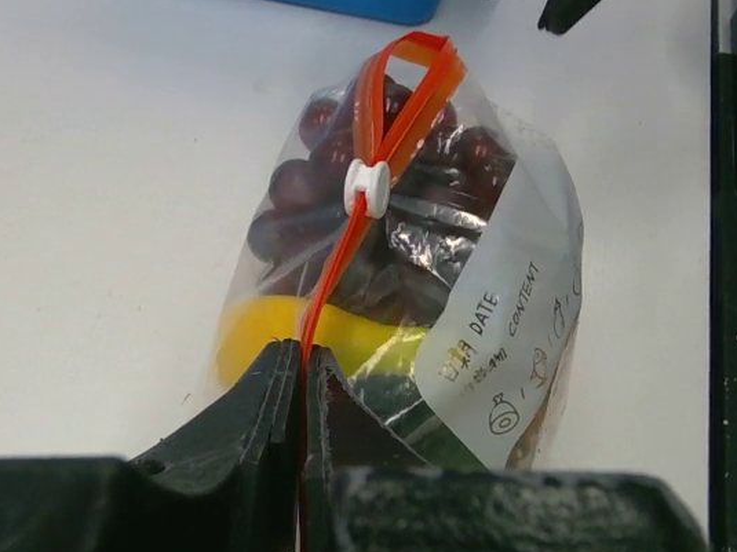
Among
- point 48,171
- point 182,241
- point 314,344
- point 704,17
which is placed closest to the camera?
point 314,344

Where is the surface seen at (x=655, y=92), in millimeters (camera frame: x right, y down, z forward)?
(225, -145, 491)

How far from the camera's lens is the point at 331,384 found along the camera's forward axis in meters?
0.111

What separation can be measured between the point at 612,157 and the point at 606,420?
0.667 ft

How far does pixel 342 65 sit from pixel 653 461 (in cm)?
37.2

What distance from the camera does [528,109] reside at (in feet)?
1.580

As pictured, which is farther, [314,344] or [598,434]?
[598,434]

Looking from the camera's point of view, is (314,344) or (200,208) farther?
(200,208)

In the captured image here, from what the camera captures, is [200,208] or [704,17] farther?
[704,17]

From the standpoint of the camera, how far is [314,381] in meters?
0.115

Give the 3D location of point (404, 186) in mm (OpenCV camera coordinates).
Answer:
(10, -26, 177)

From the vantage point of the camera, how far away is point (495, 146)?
0.190 metres

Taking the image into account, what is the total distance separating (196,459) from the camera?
2.98 inches

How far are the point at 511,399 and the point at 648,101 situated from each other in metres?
0.397

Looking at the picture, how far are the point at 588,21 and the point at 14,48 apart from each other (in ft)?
1.670

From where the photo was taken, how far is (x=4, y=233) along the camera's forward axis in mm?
420

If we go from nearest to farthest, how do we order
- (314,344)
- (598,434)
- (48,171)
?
(314,344)
(598,434)
(48,171)

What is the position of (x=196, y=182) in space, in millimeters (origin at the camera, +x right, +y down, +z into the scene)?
(-131, -70, 443)

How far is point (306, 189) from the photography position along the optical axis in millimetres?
191

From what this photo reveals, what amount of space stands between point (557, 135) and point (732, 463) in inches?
9.94

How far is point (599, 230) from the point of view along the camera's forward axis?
16.77 inches

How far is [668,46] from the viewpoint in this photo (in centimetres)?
51.8

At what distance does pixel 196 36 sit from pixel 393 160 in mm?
427
